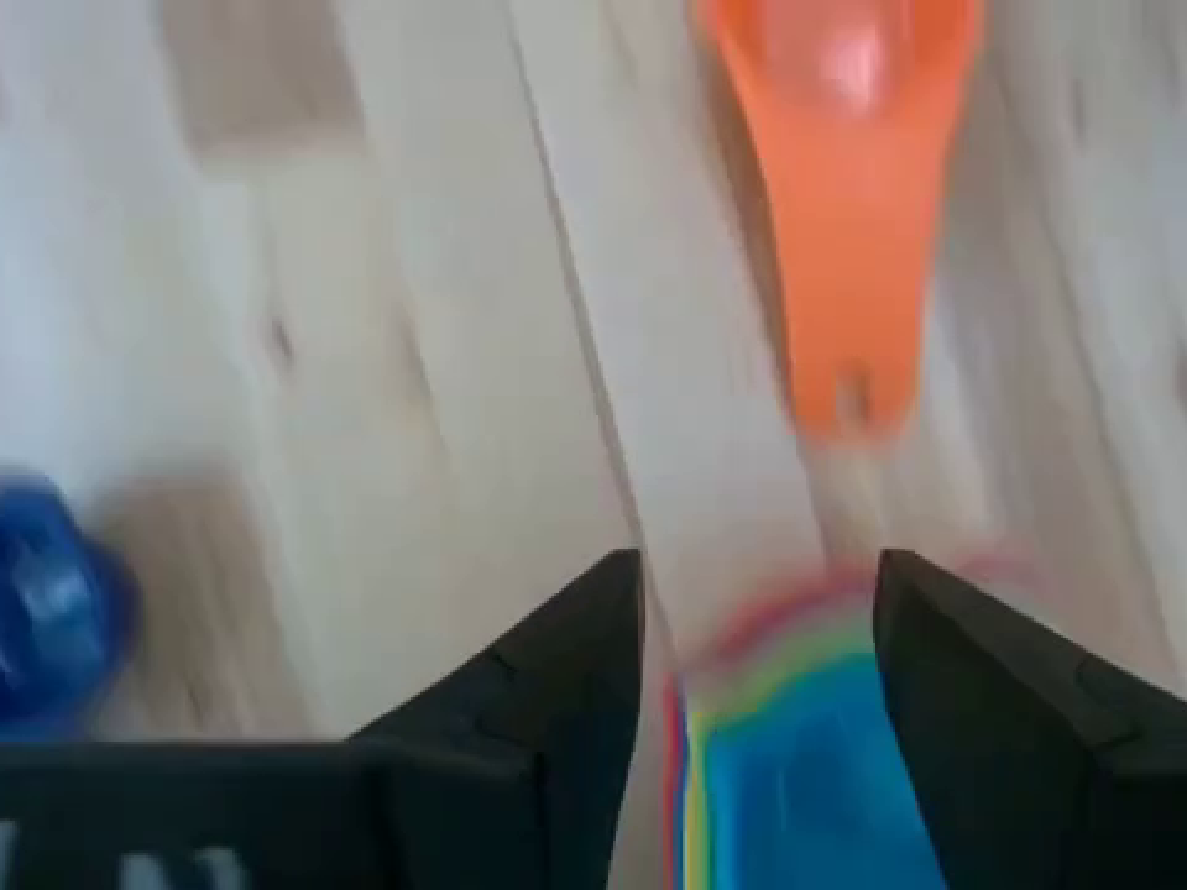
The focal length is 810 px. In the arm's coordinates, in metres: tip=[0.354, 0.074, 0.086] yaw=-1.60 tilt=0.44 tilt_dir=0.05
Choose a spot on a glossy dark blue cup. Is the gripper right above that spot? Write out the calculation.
Glossy dark blue cup: at (11, 594)
Going straight down, the gripper lands at: (739, 551)
Gap right in the image ≈ -0.175 m
Gap up in the image ≈ -0.011 m
Image right, in the arm's axes = (cos(yaw), sin(yaw)) = (cos(-1.60), sin(-1.60)) = (-0.029, -1.000)
Image up, in the arm's axes = (-sin(yaw), cos(yaw)) = (1.000, -0.029)
Move = gap right * image right + gap up * image up = -0.175 * (-0.029, -1.000) + (-0.011) * (1.000, -0.029) = (-0.006, 0.175) m
Target = tip + move = (0.354, 0.074) + (-0.006, 0.175) = (0.348, 0.249) m
Length of the move = sqrt((-0.006)^2 + 0.175^2) = 0.175 m
Lined up (within 0.02 m)? 0.175 >= 0.02, so no
